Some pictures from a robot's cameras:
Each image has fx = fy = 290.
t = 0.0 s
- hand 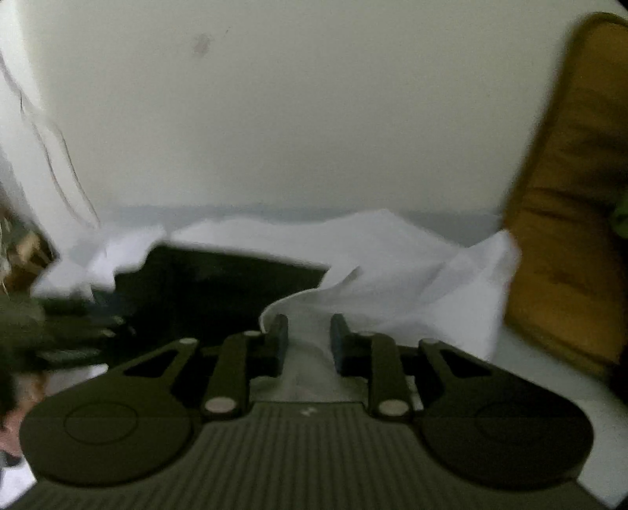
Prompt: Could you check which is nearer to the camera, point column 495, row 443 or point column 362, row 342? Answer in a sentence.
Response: That would be point column 495, row 443.

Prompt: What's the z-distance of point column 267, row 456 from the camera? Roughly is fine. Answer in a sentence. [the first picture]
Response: It's roughly 4 cm from the lens.

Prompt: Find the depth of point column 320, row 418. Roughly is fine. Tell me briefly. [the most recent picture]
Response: Depth: 5 cm.

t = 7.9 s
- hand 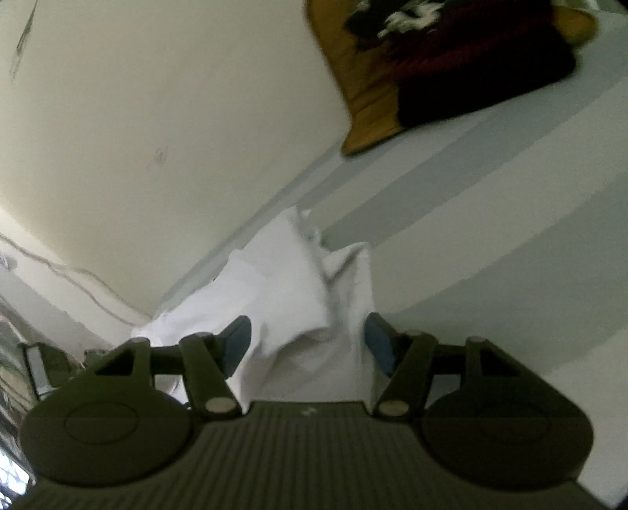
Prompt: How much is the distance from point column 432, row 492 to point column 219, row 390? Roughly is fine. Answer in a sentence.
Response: That's roughly 5 cm.

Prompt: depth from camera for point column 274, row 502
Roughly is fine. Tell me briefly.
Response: About 3 cm from the camera.

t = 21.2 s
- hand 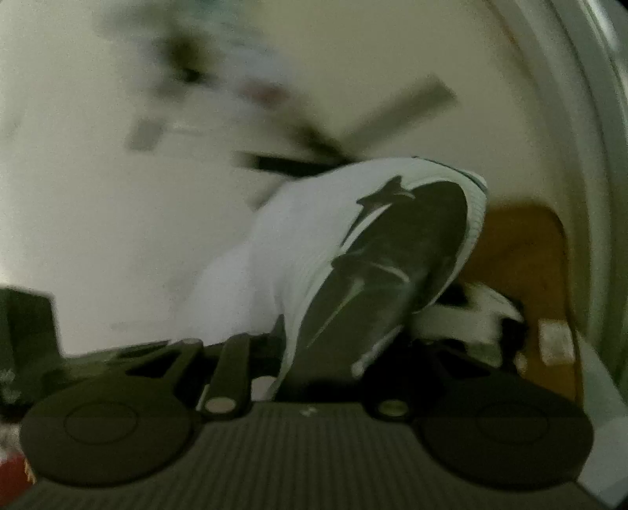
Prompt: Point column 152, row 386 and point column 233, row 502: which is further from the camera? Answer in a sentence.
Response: It would be point column 152, row 386.

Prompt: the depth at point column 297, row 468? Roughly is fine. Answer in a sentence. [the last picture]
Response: It's about 4 cm away.

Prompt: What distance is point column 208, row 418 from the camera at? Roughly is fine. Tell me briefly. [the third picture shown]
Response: About 6 cm.

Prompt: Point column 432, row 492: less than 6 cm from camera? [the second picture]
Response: yes

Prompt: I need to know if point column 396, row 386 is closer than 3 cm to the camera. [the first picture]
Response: no

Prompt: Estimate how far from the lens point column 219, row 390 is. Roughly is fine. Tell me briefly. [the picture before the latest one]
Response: Roughly 6 cm from the viewpoint.

